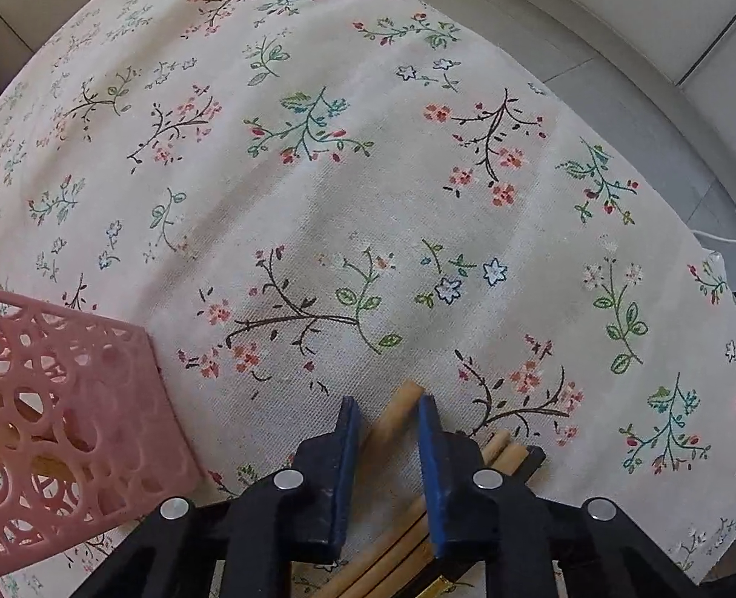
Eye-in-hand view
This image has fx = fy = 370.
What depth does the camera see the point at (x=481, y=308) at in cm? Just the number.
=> 12.6
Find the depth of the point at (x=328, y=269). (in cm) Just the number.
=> 13.3
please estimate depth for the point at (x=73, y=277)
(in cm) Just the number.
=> 14.3
